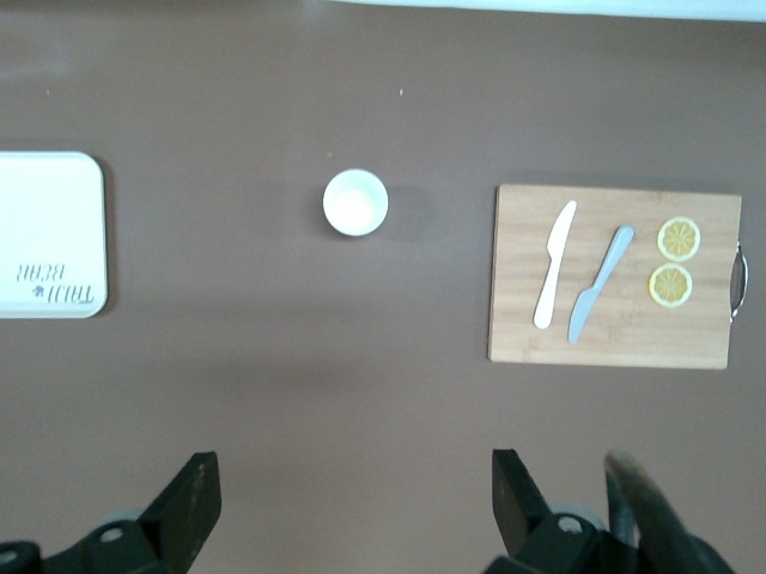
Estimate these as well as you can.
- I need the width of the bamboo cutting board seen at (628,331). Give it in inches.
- 12.7 inches
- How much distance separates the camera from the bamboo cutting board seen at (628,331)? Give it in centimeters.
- 62.6 centimeters
